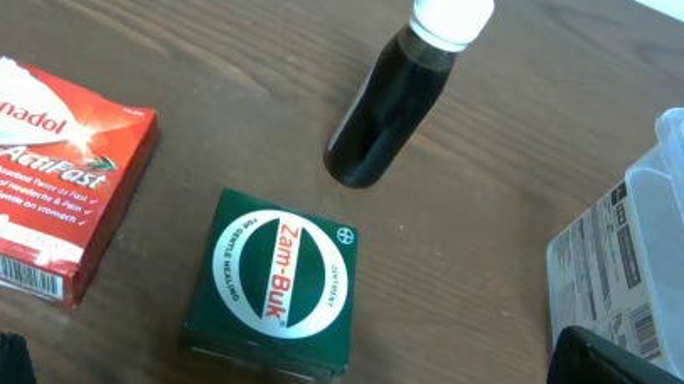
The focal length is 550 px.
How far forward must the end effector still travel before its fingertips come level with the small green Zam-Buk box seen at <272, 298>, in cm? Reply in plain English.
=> Along the gripper's pointing direction, the small green Zam-Buk box seen at <272, 298> lies ahead of the fingertips by 9.5cm.
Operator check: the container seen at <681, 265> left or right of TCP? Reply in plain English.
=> With the gripper as reference, the container seen at <681, 265> sits to the right.
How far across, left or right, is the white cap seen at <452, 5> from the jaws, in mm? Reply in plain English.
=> To line the gripper up with the white cap seen at <452, 5>, it needs to move 70mm right.
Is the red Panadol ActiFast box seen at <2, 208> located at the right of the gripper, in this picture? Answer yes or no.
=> No.
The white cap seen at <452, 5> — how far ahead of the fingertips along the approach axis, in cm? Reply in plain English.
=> In the pointing direction, the distance still to close between the jaws and the white cap seen at <452, 5> is 15.3cm.
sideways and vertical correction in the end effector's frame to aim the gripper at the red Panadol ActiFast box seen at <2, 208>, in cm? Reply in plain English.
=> In the tool frame, pointing the fingers straight at the red Panadol ActiFast box seen at <2, 208> calls for a shift of 9.7cm left and 2.7cm down.
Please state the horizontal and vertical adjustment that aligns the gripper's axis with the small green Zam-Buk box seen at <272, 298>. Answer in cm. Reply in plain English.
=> The alignment correction needed for the small green Zam-Buk box seen at <272, 298> in gripper coordinates is 0.1cm left and 6.5cm down.
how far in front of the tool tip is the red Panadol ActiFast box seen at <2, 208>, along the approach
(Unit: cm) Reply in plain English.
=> Along the tool axis, the red Panadol ActiFast box seen at <2, 208> sits beyond the tool tip by 9.7cm.
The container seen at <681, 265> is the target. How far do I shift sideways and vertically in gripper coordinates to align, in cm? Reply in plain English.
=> The alignment correction needed for the container seen at <681, 265> in the end effector's frame is 15.8cm right and 5.6cm down.
